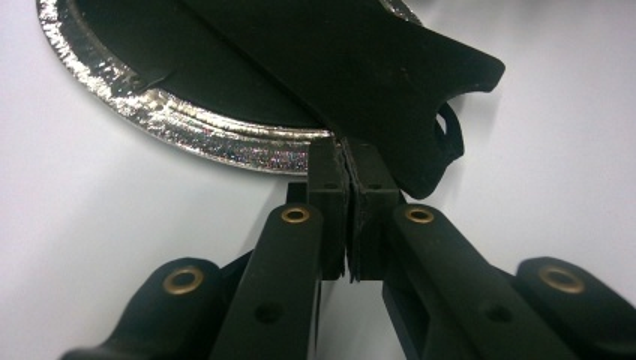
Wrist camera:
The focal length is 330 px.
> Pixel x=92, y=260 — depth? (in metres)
0.094
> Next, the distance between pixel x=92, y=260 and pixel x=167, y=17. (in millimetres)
92
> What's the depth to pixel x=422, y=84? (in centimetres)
11.7
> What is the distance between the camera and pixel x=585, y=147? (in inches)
5.3
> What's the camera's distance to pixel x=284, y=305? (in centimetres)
5.1
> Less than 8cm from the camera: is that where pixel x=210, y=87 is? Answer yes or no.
No
